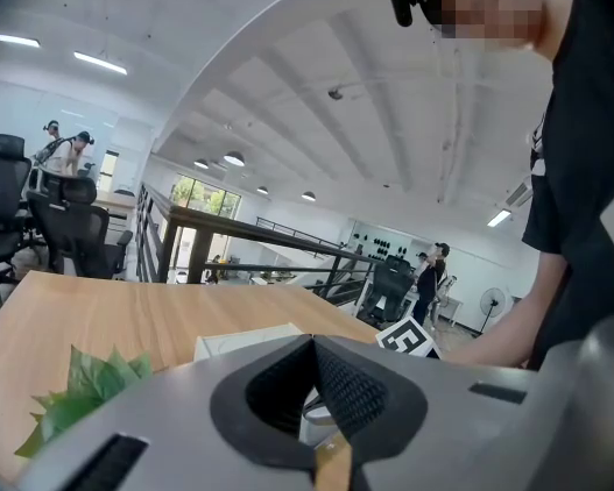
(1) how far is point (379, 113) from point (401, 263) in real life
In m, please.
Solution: 2.744 m
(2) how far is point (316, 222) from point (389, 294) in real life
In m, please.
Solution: 5.082 m
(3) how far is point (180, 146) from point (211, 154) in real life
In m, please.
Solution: 1.188 m
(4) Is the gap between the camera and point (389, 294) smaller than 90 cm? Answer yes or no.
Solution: no
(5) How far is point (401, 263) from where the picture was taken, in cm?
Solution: 198.7 cm
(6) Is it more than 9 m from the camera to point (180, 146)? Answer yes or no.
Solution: no
